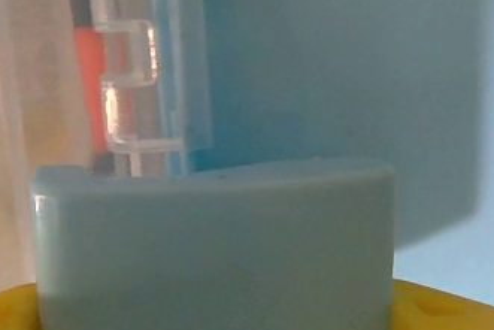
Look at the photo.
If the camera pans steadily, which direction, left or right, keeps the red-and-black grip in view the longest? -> left
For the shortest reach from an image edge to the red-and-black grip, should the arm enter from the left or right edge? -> left
